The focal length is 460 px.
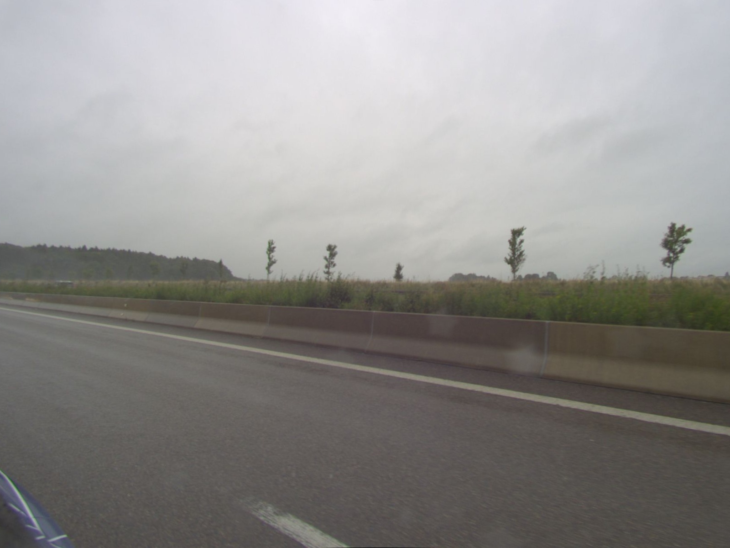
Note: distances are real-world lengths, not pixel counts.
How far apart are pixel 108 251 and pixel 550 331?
571cm

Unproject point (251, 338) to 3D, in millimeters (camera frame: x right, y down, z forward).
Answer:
(-2822, 1556, 11499)

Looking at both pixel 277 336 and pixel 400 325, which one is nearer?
pixel 400 325

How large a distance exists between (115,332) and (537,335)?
40.7 feet

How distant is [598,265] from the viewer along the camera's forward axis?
22.6ft

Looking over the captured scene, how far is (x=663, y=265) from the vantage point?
26029 mm

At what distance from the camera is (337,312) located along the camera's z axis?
9.89 metres

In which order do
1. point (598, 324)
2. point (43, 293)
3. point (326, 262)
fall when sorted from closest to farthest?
1. point (598, 324)
2. point (43, 293)
3. point (326, 262)

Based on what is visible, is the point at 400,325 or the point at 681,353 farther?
the point at 400,325

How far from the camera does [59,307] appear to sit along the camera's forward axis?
23.3m

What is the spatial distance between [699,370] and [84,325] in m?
17.8

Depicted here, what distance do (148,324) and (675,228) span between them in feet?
90.3

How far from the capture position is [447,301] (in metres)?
8.60

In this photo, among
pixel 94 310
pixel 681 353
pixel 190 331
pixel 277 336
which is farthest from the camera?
pixel 94 310

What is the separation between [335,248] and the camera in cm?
4692

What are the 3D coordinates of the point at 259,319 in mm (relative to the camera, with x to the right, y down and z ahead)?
(-2646, 1122, 11574)

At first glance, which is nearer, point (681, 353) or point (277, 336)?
point (681, 353)

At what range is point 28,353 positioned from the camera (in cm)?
991

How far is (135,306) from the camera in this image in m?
17.0

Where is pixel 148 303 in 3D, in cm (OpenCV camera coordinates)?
(-762, 103, 1633)

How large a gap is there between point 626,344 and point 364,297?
5.95 meters

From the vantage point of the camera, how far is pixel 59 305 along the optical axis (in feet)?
76.8

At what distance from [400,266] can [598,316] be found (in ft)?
113
